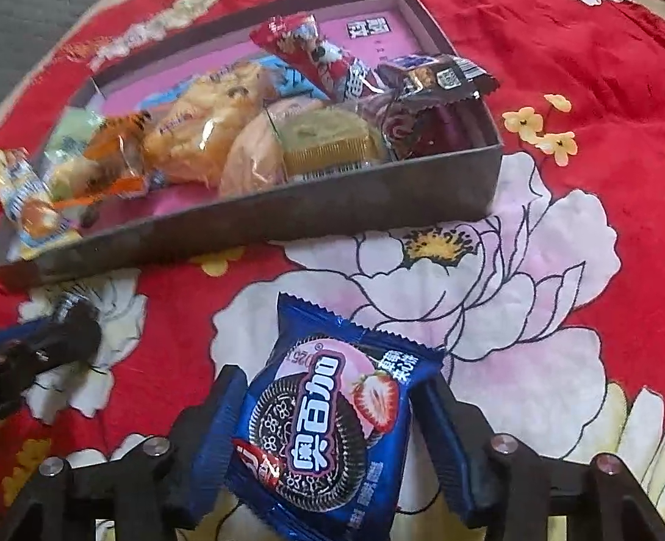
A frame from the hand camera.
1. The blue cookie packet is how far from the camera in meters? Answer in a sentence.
The camera is 0.098 m from the blue cookie packet.
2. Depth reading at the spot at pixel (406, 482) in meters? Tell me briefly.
0.100 m, roughly.
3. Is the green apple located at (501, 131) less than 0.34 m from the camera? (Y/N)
No green apple in view, so I can't say.
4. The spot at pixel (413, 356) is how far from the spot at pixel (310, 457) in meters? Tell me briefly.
0.042 m or so.
